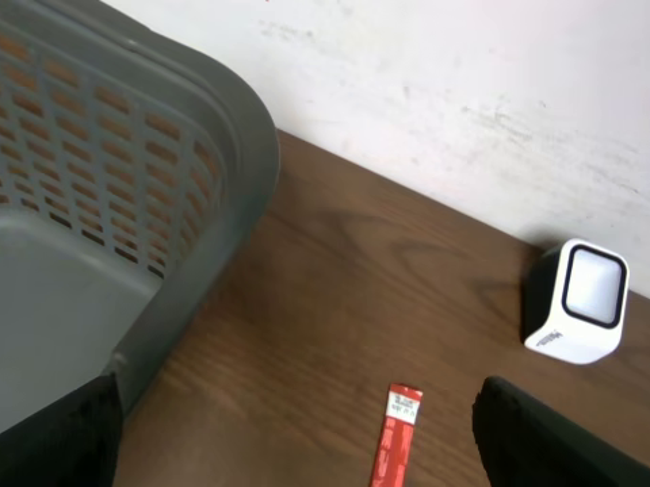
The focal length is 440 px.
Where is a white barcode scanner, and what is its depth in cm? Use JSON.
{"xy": [574, 286], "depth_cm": 48.6}
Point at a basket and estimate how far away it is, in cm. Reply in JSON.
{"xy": [69, 146], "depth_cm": 32.6}
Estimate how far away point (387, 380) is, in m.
0.46
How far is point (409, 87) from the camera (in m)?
0.49
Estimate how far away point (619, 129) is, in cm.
44.0
